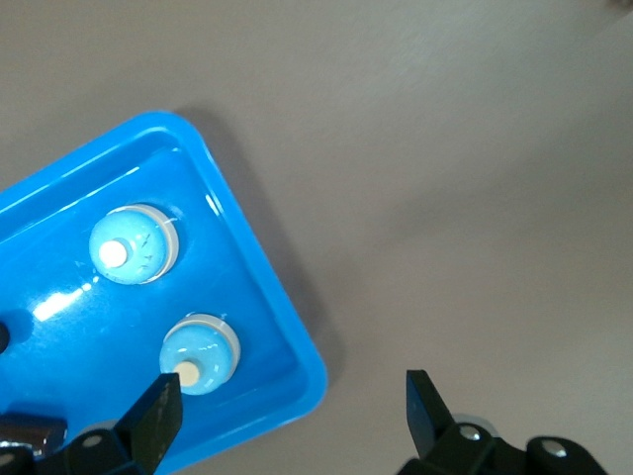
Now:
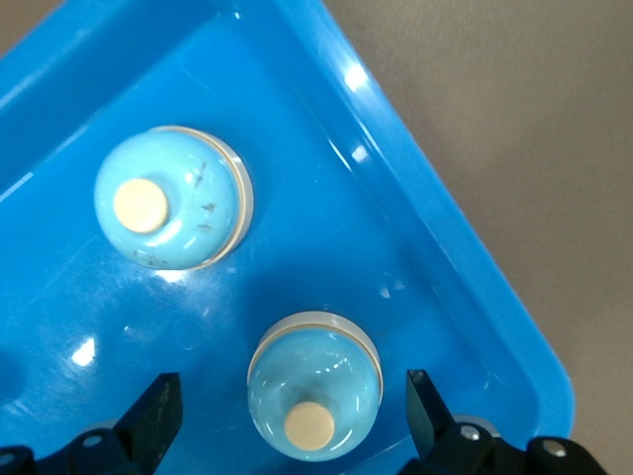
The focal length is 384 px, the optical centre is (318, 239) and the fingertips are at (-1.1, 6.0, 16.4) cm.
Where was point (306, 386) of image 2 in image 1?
[190, 354]
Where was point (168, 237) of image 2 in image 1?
[125, 270]
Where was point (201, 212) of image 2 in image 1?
[144, 259]
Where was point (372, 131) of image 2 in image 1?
[232, 226]
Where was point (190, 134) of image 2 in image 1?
[145, 211]
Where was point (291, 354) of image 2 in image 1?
[186, 337]
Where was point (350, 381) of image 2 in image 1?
[214, 355]
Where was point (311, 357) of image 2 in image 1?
[198, 340]
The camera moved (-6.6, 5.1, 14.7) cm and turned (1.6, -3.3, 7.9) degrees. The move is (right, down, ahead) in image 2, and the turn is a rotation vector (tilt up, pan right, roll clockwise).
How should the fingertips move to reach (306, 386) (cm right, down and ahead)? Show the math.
Match in image 1: (190, 354)
Lens distortion: small
Corrected for the turn = (190, 354) rotated by (-1.6, 3.3, -7.9) degrees = (231, 379)
Shift in x = 231 − 306 = -75 px
Pixels from centre = 231 − 318 = -87 px
Depth = (focal length × move right − pixels from centre × move ahead) / shift = (384 × (-6.6) − (-87) × 14.7) / (-75) = (-2534.4 − (-1278.9)) / (-75) = -1255.5 / (-75) = 16.7 cm
Right of the camera = (x − centre x) × depth / focal length = (306 − 318) × 16.7 / 384 = -0.5 cm
Down from the camera = (y − centre y) × depth / focal length = (386 − 239) × 16.7 / 384 = 6.4 cm
Offset = (right, down, depth) − fingertips = (-0.5, 6.4, 16.7) − (-1.1, 6.0, 16.4) = (0.6, 0.4, 0.3) cm
Between the fingers? yes
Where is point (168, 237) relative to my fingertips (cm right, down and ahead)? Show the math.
Match in image 1: (125, 270)
Lens distortion: small
Corrected for the turn = (125, 270) rotated by (-1.6, 3.3, -7.9) degrees = (158, 304)
Shift in y = 304 − 237 = 67 px
Pixels from centre = 304 − 239 = 65 px
Depth = (focal length × move down − pixels from centre × move ahead) / shift = (384 × 5.1 − 65 × 14.7) / 67 = (1958.4 − 955.5) / 67 = 1002.9 / 67 = 15.0 cm
Right of the camera = (x − centre x) × depth / focal length = (168 − 318) × 15.0 / 384 = -5.9 cm
Down from the camera = (y − centre y) × depth / focal length = (237 − 239) × 15.0 / 384 = -0.1 cm
Offset = (right, down, depth) − fingertips = (-5.9, -0.1, 15.0) − (-1.1, 6.0, 16.4) = (-4.8, -6.1, -1.4) cm
Between the fingers? no
